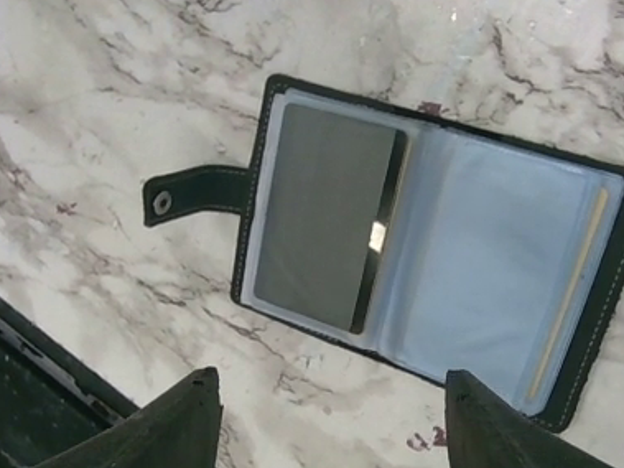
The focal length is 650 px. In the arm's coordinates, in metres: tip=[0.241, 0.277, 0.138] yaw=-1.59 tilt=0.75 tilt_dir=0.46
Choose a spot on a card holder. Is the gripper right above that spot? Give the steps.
Card holder: at (433, 244)
Where the gripper would land: (455, 290)
Error right in the picture ≈ -0.009 m
Error up in the picture ≈ 0.017 m
Picture right, in the arm's axes = (cos(yaw), sin(yaw)) = (cos(-1.59), sin(-1.59)) = (-0.019, -1.000)
Picture up, in the arm's axes = (-sin(yaw), cos(yaw)) = (1.000, -0.019)
Move = error right * picture right + error up * picture up = -0.009 * (-0.019, -1.000) + 0.017 * (1.000, -0.019) = (0.017, 0.009) m
Goal = tip + move = (0.241, 0.277) + (0.017, 0.009) = (0.258, 0.286) m
Length of the move = sqrt(0.017^2 + 0.009^2) = 0.019 m
Lined up (within 0.02 m)? 0.019 < 0.02, so yes
